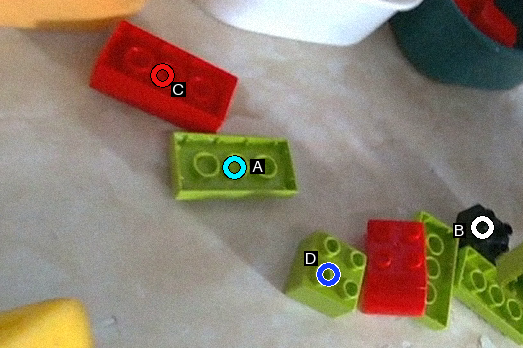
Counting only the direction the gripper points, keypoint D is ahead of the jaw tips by 4.8 inches.
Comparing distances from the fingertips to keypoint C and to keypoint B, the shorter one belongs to keypoint C.
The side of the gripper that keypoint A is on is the left.
